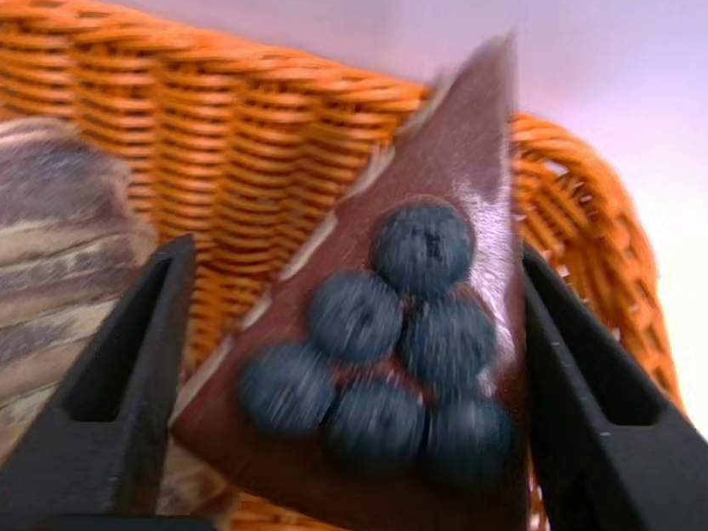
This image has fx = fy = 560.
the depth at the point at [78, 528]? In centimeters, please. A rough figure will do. 6 centimeters.
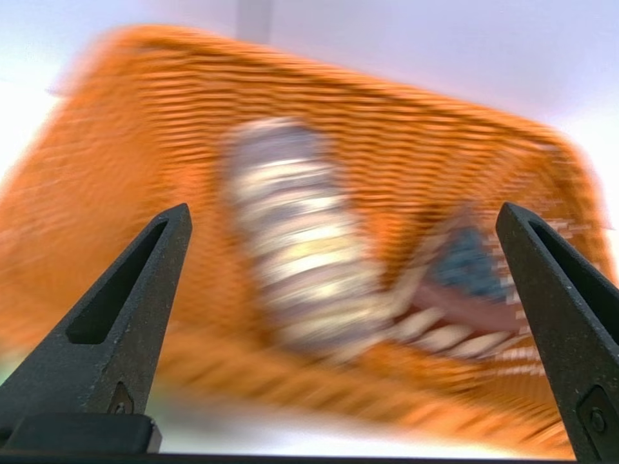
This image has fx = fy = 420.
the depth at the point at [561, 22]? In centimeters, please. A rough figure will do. 23 centimeters.
